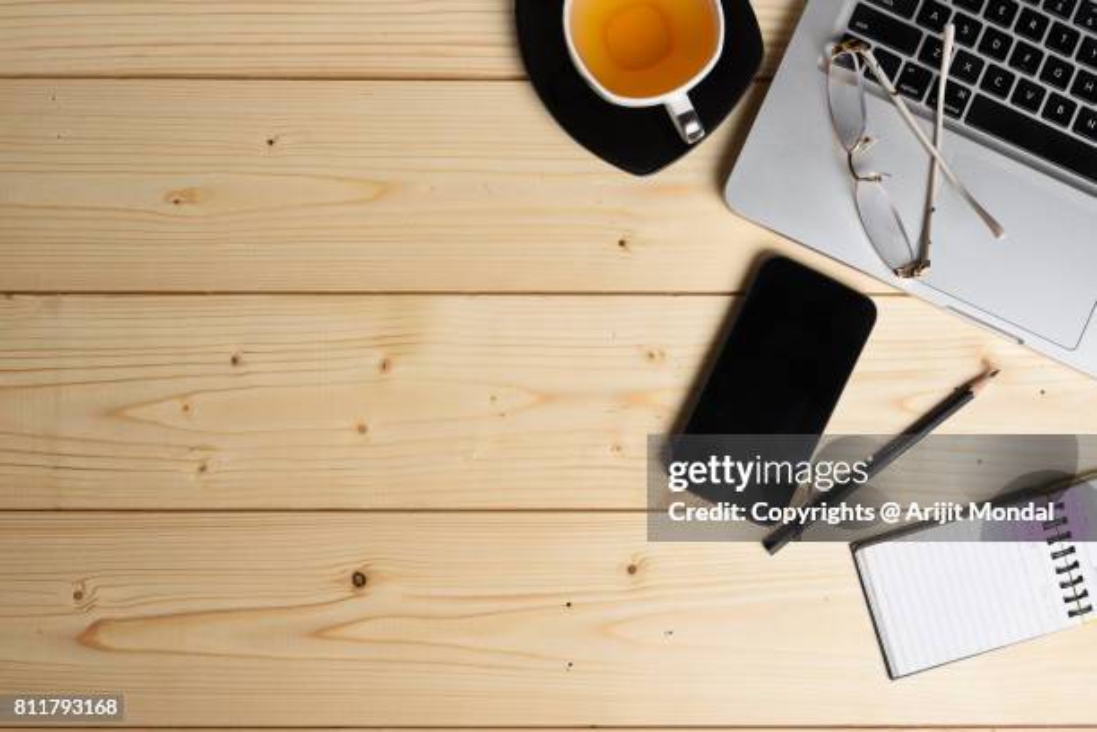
Give me a length estimate for the eyeglass frame at (918, 133). Tell me briefly.
Probably 12.6 cm.
How long is it, the black smartphone at (784, 363)? Tell me briefly.
Roughly 13.5 cm.
Can you estimate how long the spiral notebook at (979, 583) is? Tell me briefly.
12.8 cm end to end.
